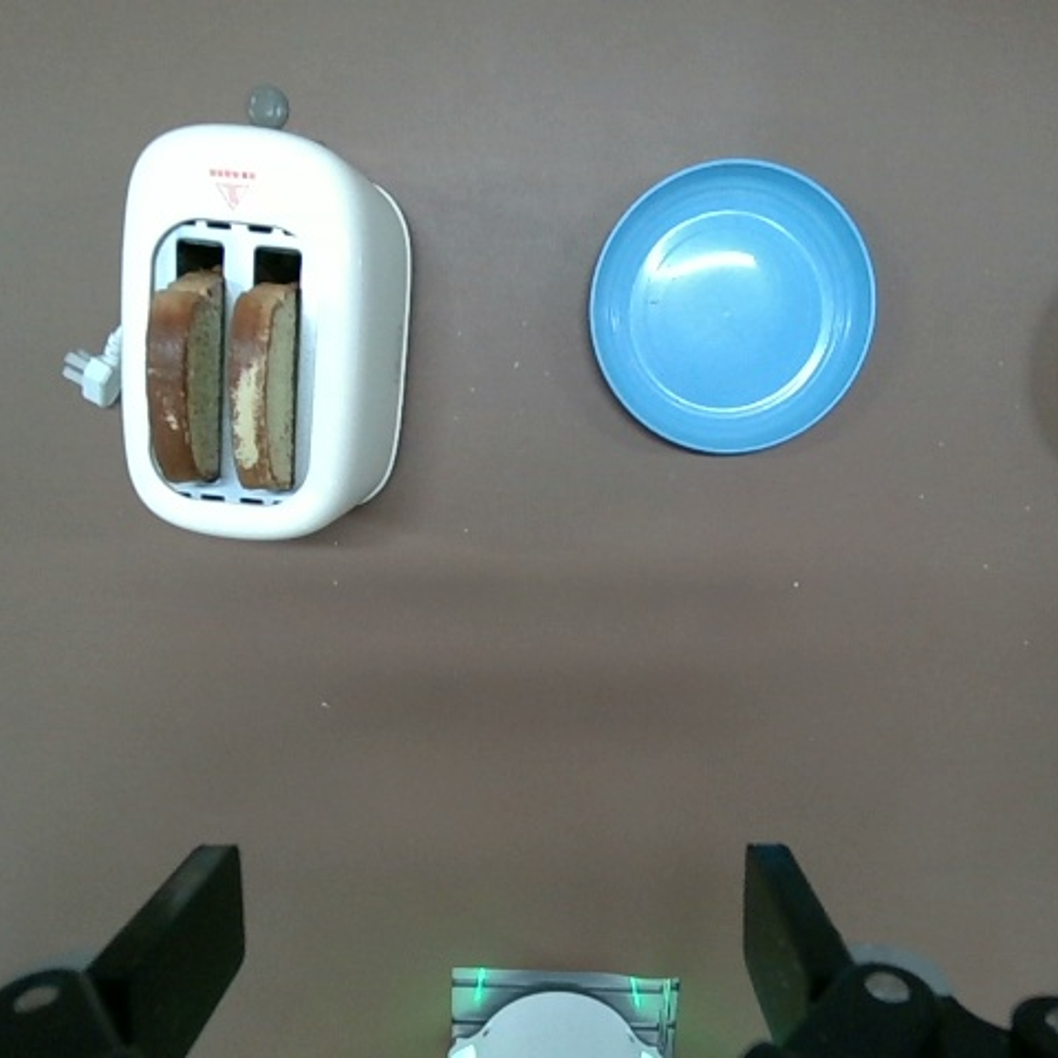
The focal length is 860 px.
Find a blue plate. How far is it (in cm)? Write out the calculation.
Location: (735, 276)
Endpoints: (732, 159), (732, 452)
Span in pixels = 452 − 159 = 293 px
Real span ≈ 20.0 cm
Depth = focal length × real span / span in pixels = 860 × 20.0 / 293 = 58.7 cm
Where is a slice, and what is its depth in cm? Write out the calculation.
Location: (186, 309)
Endpoints: (185, 274), (185, 481)
Span in pixels = 481 − 274 = 207 px
Real span ≈ 10.5 cm
Depth = focal length × real span / span in pixels = 860 × 10.5 / 207 = 43.6 cm
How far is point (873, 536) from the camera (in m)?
0.653
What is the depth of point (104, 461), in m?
0.635
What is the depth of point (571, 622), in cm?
66.5
